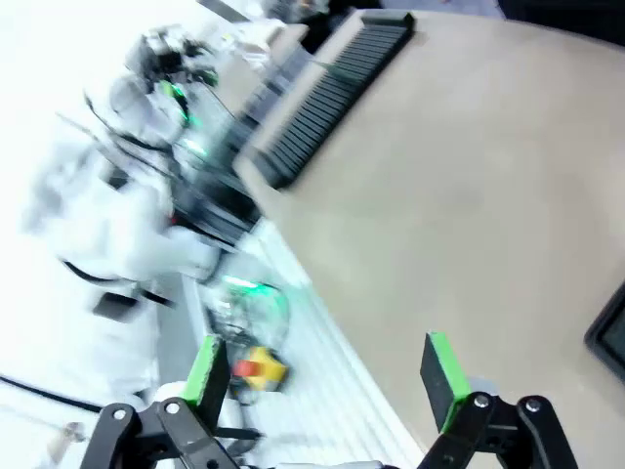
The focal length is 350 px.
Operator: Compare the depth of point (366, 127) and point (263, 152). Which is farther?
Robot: Point (263, 152) is further.
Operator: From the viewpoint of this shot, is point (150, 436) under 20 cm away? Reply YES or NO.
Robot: YES
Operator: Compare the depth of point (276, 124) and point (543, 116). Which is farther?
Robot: Point (276, 124) is further.
